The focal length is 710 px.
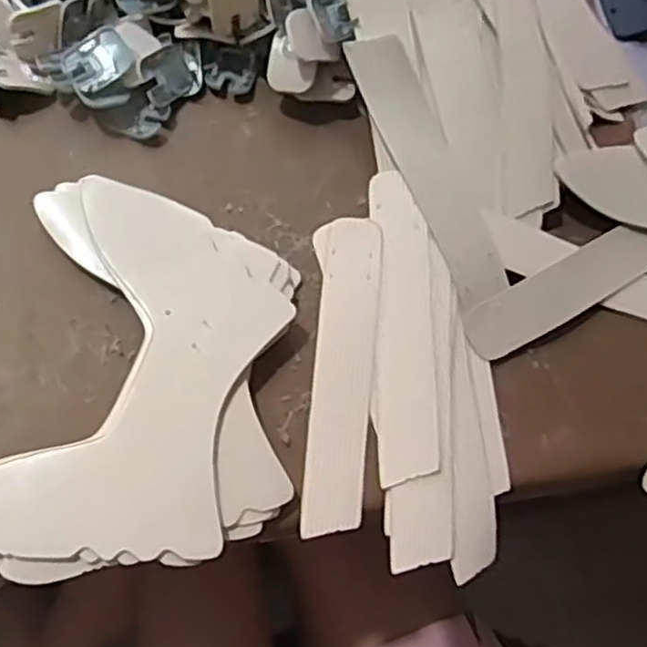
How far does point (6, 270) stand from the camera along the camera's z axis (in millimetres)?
396

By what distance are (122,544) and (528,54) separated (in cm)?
36.2

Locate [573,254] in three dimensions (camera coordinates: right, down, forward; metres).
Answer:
(0.146, -0.039, 0.460)

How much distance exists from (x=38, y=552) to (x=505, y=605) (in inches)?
37.17

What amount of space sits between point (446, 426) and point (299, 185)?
172mm

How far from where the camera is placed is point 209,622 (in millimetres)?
493

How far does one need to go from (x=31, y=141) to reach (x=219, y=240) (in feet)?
0.453

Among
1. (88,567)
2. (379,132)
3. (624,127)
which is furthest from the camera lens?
(624,127)

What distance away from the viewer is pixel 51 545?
32.9 cm

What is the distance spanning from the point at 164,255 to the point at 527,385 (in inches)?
8.69

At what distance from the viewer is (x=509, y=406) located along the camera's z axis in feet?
1.384

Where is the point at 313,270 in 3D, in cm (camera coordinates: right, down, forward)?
(-0.9, -3.0, 43.0)

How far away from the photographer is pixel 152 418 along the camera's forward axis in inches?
14.03

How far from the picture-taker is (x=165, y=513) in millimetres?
339

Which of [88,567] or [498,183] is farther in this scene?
[498,183]

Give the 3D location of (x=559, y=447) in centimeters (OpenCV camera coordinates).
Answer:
(12.8, 7.1, 41.8)

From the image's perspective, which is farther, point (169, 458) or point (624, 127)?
point (624, 127)

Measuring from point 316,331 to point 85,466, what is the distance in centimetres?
15.2

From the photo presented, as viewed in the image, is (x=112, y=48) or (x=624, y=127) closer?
(x=112, y=48)

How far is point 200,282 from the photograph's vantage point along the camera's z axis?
1.304 ft

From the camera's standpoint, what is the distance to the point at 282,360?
0.406m

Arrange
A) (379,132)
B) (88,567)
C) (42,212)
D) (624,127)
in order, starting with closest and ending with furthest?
1. (88,567)
2. (42,212)
3. (379,132)
4. (624,127)

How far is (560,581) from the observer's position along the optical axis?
1.124 m
